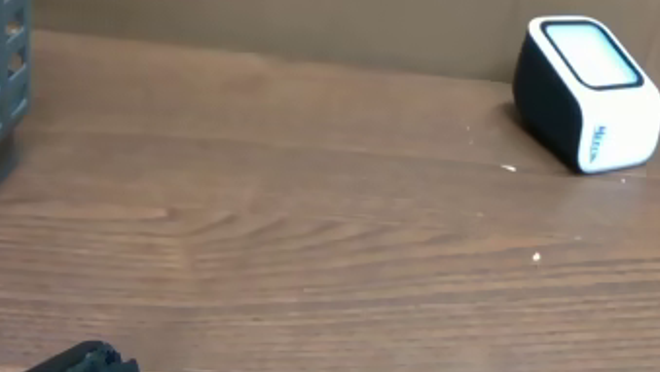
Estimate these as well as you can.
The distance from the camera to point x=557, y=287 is 14.5 in.
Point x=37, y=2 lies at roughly 24.2 in from the camera.
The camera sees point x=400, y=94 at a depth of 22.6 in.
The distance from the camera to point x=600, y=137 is 18.3 in.
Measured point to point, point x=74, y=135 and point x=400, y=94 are 10.5 in apart.
